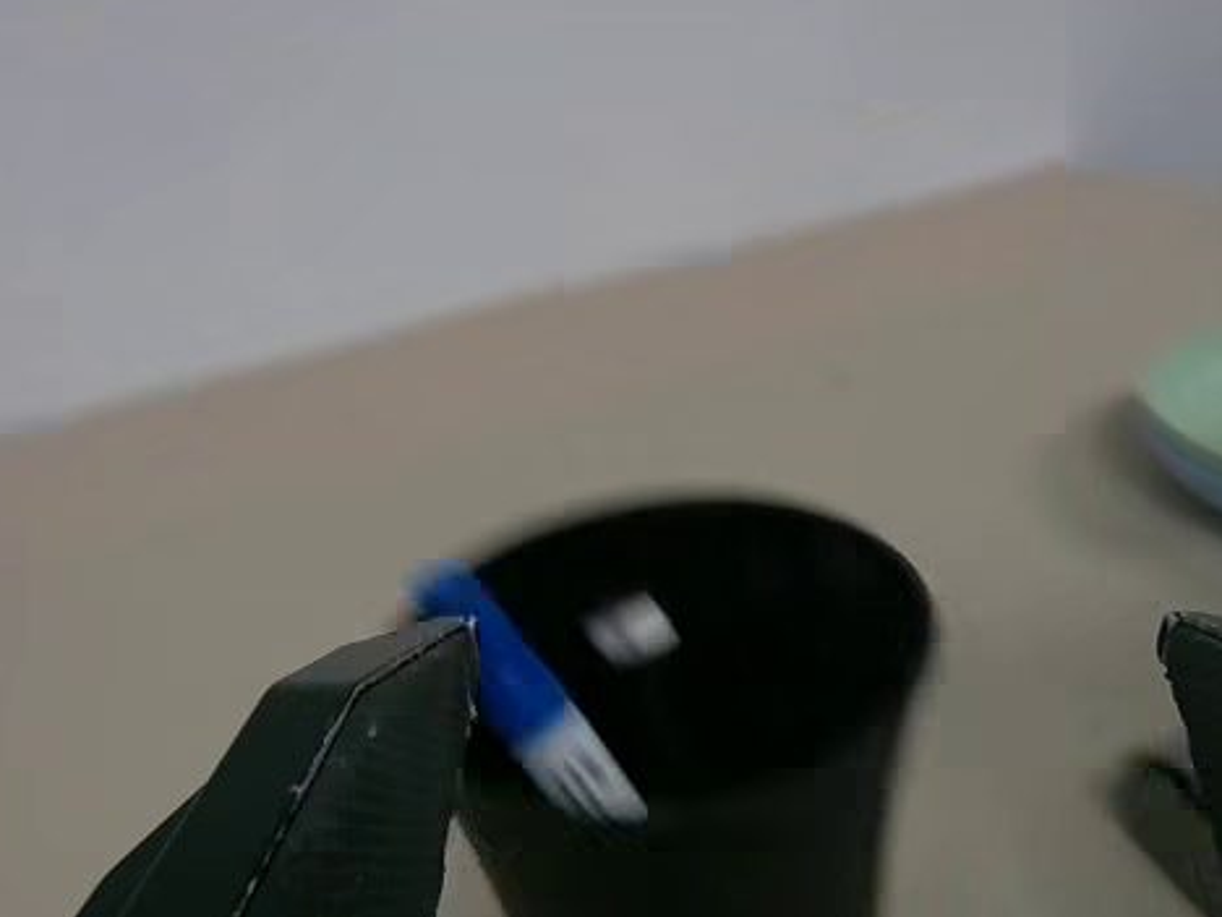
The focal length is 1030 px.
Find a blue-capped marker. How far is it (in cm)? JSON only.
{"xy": [526, 704], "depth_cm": 15.2}
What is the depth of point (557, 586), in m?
0.185
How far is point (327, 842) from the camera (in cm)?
6.8
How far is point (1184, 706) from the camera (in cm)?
10.1
